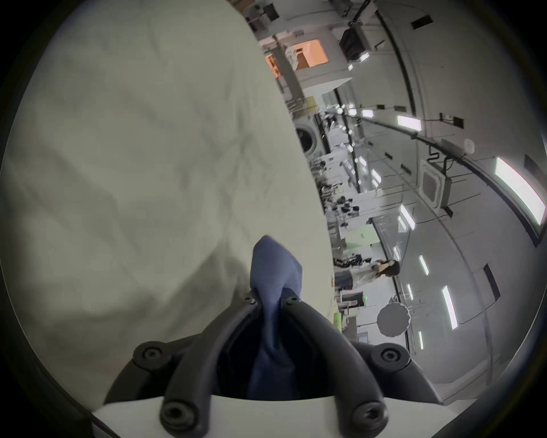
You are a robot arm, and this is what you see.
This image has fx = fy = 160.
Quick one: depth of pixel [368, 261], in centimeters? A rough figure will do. Approximately 426 cm.
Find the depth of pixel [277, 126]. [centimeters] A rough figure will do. Around 45 cm.
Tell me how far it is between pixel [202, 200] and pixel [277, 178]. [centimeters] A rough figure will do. I'd say 23 cm.
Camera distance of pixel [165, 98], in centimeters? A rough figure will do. Roughly 9 cm from the viewpoint.
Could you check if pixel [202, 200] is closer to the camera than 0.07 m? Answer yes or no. No.
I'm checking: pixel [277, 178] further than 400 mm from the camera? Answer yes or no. No.
